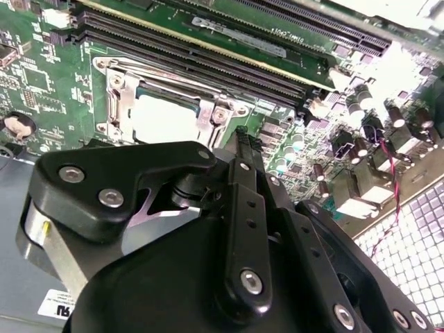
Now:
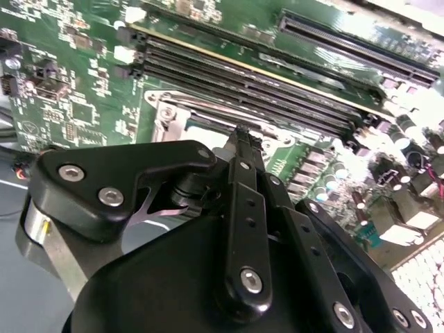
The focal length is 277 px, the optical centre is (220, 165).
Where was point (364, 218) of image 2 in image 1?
[326, 191]
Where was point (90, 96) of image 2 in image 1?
[40, 62]
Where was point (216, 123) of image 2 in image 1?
[167, 91]
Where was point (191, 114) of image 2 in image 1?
[140, 81]
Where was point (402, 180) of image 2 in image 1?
[360, 154]
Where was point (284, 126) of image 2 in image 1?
[237, 95]
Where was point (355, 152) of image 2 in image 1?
[306, 124]
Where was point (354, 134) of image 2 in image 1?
[305, 106]
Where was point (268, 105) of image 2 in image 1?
[217, 74]
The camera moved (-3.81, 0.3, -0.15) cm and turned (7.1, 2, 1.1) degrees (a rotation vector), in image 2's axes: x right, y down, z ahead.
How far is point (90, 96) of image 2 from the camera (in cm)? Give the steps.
Same point in image 1: (40, 62)
Lens distortion: small
Without the rotation = (40, 62) rotated by (-7.1, -2, -1.1) degrees = (31, 101)
Shift in x = 31 - 90 = -59 px
Pixels from centre = 31 - 220 = -189 px
Depth = (focal length × move right - pixels from centre × move ahead) / shift = (277 × (-3.81) - (-189) × (-0.15)) / (-59) = (-1055.37 - 28.35) / (-59) = -1083.72 / (-59) = 18.4 cm
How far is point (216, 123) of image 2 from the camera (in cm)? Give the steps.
Same point in image 1: (167, 91)
Lens distortion: small
Without the rotation = (167, 91) rotated by (-7.1, -2, -1.1) degrees = (157, 127)
Shift in x = 157 - 216 = -59 px
Pixels from centre = 157 - 220 = -63 px
Depth = (focal length × move right - pixels from centre × move ahead) / shift = (277 × (-3.81) - (-63) × (-0.15)) / (-59) = (-1055.37 - 9.45) / (-59) = -1064.82 / (-59) = 18.0 cm
